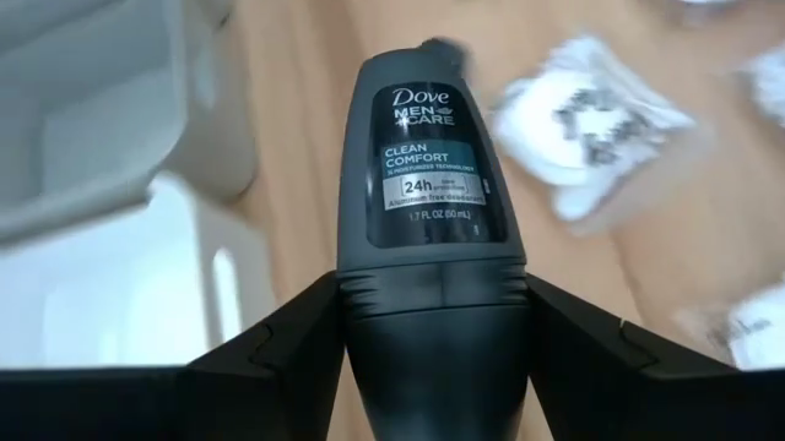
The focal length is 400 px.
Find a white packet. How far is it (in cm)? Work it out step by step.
Position in the image: (595, 134)
Edge pixels: (541, 69), (653, 199)
Span in the image = sqrt((653 - 541)^2 + (199 - 69)^2) = 172 px
Actual span: about 9.6 cm
Distance = focal length * actual span / span in the image = 400 * 9.6 / 172 = 22.3 cm
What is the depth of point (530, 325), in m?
0.090
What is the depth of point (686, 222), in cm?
21.3
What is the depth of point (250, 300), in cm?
21.9
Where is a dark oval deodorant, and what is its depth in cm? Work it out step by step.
Position in the image: (432, 257)
Edge pixels: (338, 252), (518, 235)
Span in the image = sqrt((518 - 338)^2 + (252 - 235)^2) = 181 px
Actual span: about 4.2 cm
Distance = focal length * actual span / span in the image = 400 * 4.2 / 181 = 9.3 cm
